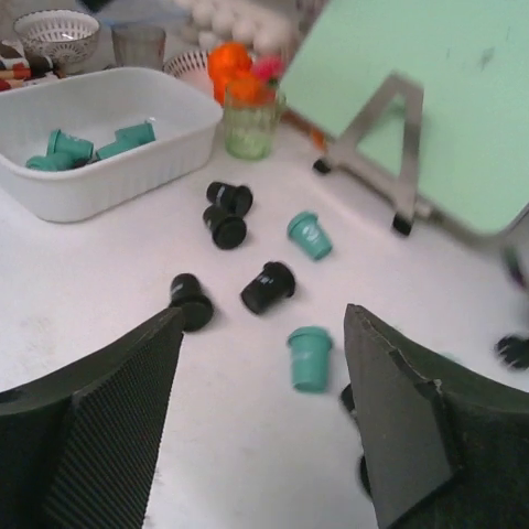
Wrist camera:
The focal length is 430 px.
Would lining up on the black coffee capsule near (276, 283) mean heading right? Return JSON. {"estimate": true}
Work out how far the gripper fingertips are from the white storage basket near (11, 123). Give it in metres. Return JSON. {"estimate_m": 0.434}
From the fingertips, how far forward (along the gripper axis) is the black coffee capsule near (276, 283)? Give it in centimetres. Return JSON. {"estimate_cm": 14.1}
